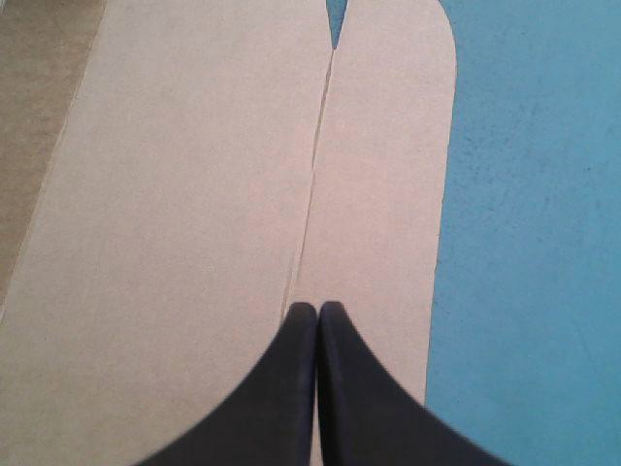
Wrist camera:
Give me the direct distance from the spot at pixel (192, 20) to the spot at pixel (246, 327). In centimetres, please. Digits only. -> 25.0
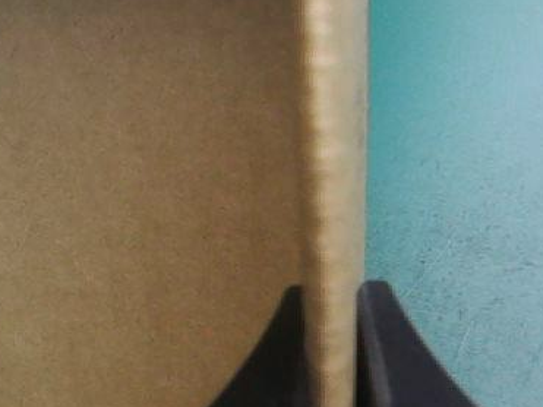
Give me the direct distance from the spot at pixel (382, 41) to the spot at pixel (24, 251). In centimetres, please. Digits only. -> 41.7
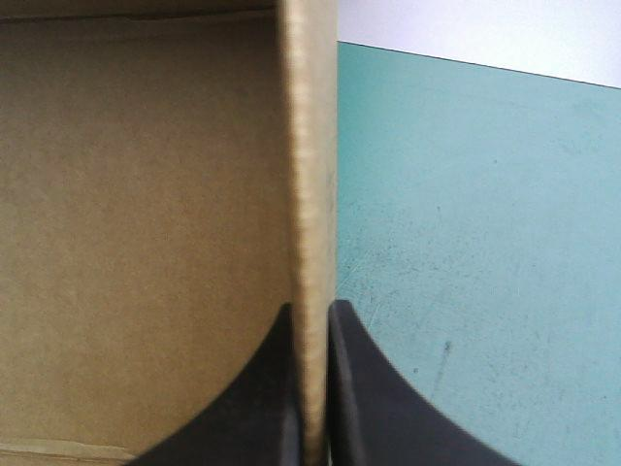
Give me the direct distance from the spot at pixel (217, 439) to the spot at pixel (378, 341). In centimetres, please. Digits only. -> 41.1
